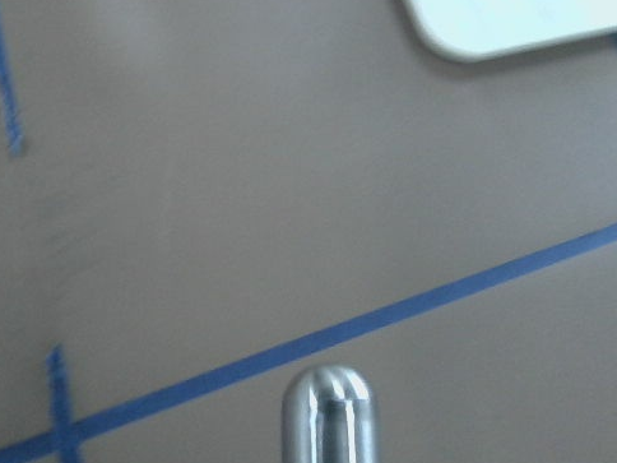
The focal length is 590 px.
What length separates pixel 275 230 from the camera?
0.330 meters

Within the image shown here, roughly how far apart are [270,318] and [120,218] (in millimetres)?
97

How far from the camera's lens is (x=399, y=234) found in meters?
0.343

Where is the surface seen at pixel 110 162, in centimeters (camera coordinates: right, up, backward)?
(-11.0, 3.8, -32.5)

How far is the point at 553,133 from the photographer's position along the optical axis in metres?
0.386

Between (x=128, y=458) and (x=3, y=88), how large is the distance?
0.213m

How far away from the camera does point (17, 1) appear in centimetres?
34.8

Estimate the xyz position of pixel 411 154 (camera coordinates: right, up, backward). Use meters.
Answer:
(0.062, 0.047, -0.360)

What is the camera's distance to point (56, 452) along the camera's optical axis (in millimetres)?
278

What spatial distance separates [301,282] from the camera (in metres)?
0.323

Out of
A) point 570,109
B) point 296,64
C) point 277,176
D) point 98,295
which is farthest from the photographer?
point 570,109

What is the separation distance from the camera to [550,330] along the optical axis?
349 mm

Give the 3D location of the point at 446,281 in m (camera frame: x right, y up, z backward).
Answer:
(0.079, -0.028, -0.341)

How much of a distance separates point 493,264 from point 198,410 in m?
0.185

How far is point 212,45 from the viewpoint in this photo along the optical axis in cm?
36.1

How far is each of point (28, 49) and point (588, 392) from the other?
1.241 feet

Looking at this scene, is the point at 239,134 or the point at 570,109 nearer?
the point at 239,134

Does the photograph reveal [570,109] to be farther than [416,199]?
Yes

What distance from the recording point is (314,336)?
316 mm

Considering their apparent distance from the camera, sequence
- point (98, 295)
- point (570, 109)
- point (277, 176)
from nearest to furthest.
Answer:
point (98, 295) → point (277, 176) → point (570, 109)

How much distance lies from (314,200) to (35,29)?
0.639 feet

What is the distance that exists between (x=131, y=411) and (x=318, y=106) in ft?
0.658

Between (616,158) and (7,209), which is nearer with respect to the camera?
(7,209)
